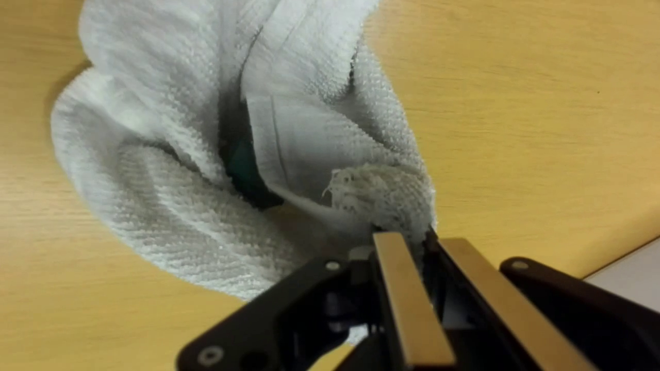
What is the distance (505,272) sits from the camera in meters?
0.122

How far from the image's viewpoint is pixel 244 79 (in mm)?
228

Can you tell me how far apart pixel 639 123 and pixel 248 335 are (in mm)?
456

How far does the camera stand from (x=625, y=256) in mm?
528

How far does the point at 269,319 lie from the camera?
0.091 metres

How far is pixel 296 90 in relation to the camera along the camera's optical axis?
0.230 meters

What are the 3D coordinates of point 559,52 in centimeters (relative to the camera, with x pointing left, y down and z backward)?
(-18.6, -11.0, -30.8)

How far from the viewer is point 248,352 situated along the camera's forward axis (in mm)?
81

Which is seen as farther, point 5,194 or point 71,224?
point 71,224

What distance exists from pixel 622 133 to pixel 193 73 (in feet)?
1.353

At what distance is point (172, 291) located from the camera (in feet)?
1.066

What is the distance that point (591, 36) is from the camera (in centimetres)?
30.8

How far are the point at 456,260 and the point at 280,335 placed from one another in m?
0.064

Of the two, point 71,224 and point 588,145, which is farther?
point 588,145

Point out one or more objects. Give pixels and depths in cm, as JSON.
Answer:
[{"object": "dark green toy block", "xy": [245, 167], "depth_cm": 23.3}]

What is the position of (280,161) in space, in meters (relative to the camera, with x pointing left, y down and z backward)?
(0.029, -0.015, -0.216)

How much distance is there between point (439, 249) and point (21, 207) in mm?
268

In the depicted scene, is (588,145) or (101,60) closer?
(101,60)
